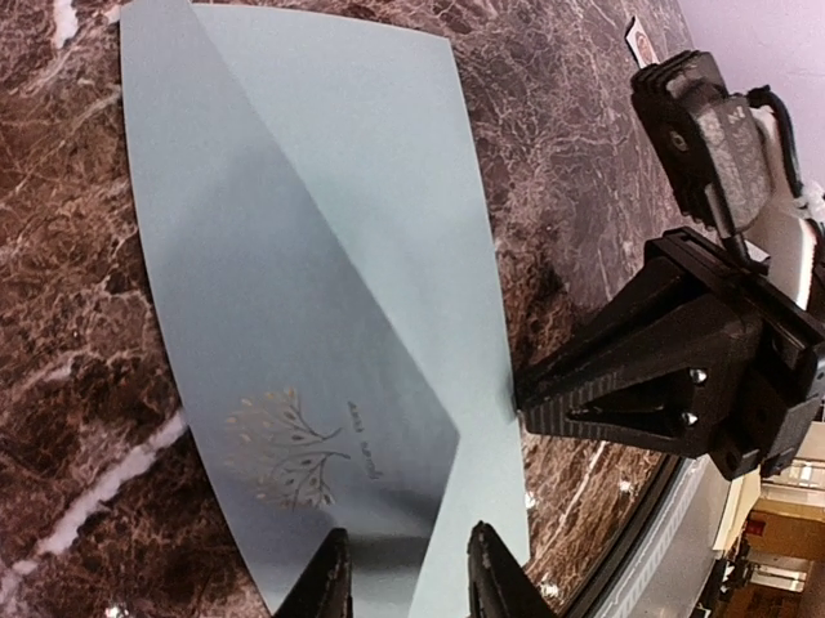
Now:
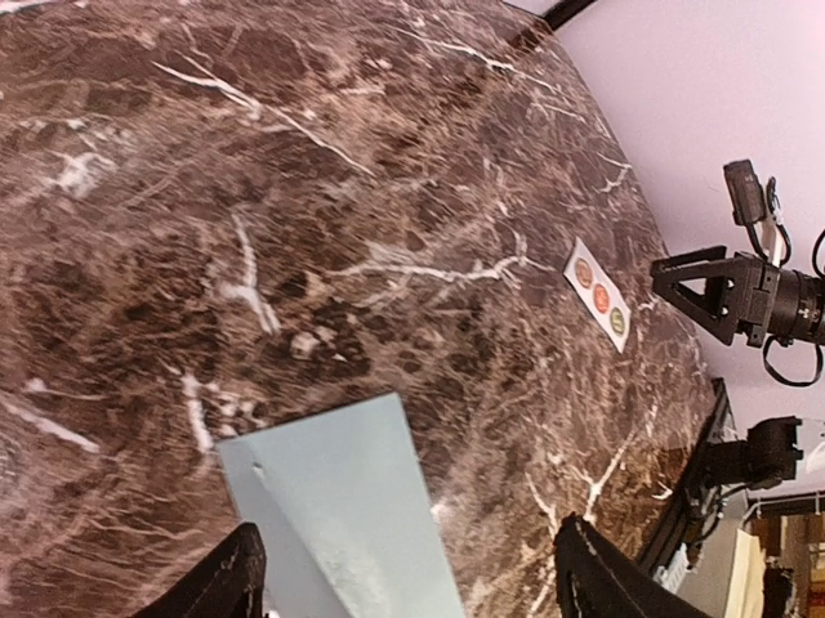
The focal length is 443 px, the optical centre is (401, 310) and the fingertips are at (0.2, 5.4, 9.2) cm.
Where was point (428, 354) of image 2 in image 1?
[478, 21]
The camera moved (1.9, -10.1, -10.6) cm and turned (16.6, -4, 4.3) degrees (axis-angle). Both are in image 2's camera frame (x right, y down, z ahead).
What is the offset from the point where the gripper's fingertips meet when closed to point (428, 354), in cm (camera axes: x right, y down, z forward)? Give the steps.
Same point in image 1: (478, 21)
Lens distortion: too large to triangulate
Depth by eye ~ 28.4 cm
Right of the camera = (x - centre x) * depth / focal length = (428 - 401) * 28.4 / 443 = 1.7 cm
Down from the camera = (y - centre y) * depth / focal length = (354 - 310) * 28.4 / 443 = 2.8 cm
Offset = (right, down, depth) - fingertips = (1.7, 2.8, 28.4) - (0.2, 5.4, 9.2) = (1.5, -2.6, 19.2) cm
Between the fingers? no
